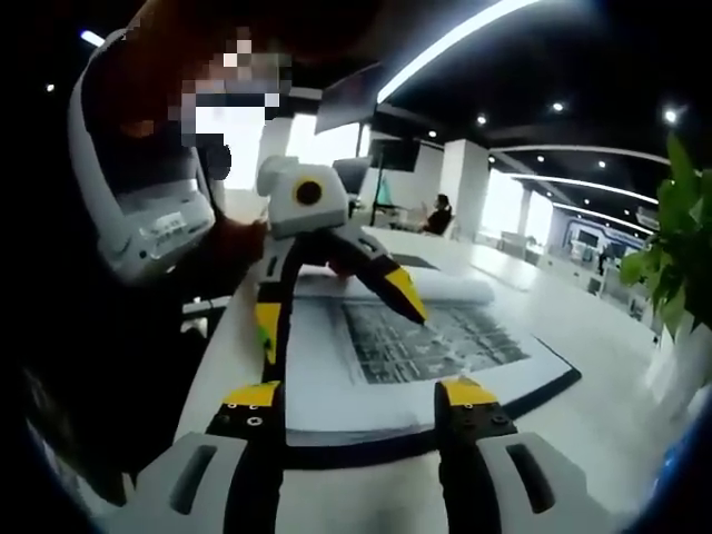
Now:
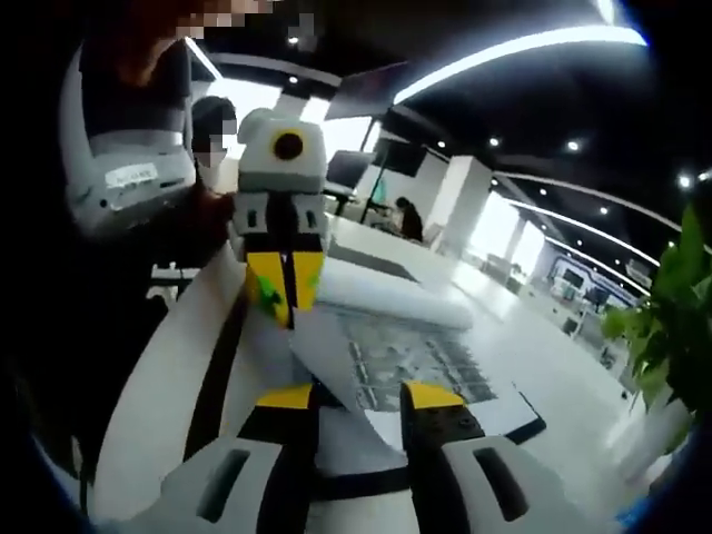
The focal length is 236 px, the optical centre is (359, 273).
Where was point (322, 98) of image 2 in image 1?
[306, 113]
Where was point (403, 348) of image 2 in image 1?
[433, 325]
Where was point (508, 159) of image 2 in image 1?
[500, 134]
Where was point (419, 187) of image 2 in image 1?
[420, 180]
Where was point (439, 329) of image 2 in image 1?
[464, 305]
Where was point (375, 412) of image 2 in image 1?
[417, 381]
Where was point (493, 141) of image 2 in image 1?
[481, 120]
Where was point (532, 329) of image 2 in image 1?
[554, 293]
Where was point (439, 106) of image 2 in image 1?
[421, 97]
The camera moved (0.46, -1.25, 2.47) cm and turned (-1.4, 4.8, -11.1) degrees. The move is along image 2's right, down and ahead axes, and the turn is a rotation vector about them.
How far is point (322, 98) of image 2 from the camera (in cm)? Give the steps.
Same point in image 1: (306, 113)
Lens distortion: too large to triangulate
Estimated depth ≈ 377.8 cm
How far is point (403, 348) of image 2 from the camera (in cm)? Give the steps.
Same point in image 1: (433, 325)
Lens distortion: small
Corrected for the turn = (433, 325) rotated by (1.4, -4.8, 11.1) degrees = (401, 329)
Shift in y = 329 − 348 = -19 px
Pixels from centre = 329 − 273 = 56 px
Depth = (focal length × move down − pixels from centre × move ahead) / shift = (236 × (-1.25) − 56 × 2.47) / (-19) = (-295 − 138.32) / (-19) = -433.32 / (-19) = 22.8 cm
